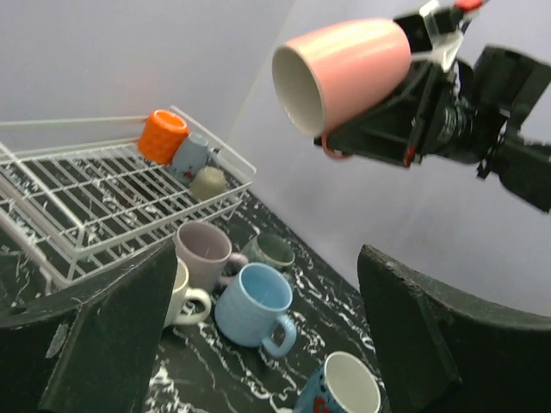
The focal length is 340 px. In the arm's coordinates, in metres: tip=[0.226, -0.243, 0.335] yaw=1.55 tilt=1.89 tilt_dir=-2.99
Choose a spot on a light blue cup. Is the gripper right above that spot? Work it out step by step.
Light blue cup: at (251, 307)
Where the gripper would land: below the image
Offset right in the image ≈ 0.101 m
Offset up in the image ≈ 0.221 m
Image right, in the arm's axes = (cos(yaw), sin(yaw)) = (cos(1.55), sin(1.55)) = (0.021, 1.000)
Image up, in the arm's axes = (-sin(yaw), cos(yaw)) = (-1.000, 0.021)
Move = offset right × image right + offset up × image up = 0.101 × (0.021, 1.000) + 0.221 × (-1.000, 0.021) = (-0.219, 0.106) m
Target = tip + move = (0.226, -0.243) + (-0.219, 0.106) = (0.007, -0.137) m
Distance to move = √((-0.219)² + 0.106²) = 0.243 m
Lined up (within 0.02 m)? 0.243 ≥ 0.02, so no
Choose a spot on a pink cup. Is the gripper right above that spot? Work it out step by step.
Pink cup: at (333, 72)
Where the gripper would land: below the image
Offset right in the image ≈ 0.020 m
Offset up in the image ≈ 0.158 m
Image right, in the arm's axes = (cos(yaw), sin(yaw)) = (cos(1.55), sin(1.55)) = (0.021, 1.000)
Image up, in the arm's axes = (-sin(yaw), cos(yaw)) = (-1.000, 0.021)
Move = offset right × image right + offset up × image up = 0.020 × (0.021, 1.000) + 0.158 × (-1.000, 0.021) = (-0.158, 0.023) m
Target = tip + move = (0.226, -0.243) + (-0.158, 0.023) = (0.068, -0.220) m
Distance to move = √((-0.158)² + 0.023²) = 0.160 m
Lined up (within 0.02 m)? 0.160 ≥ 0.02, so no
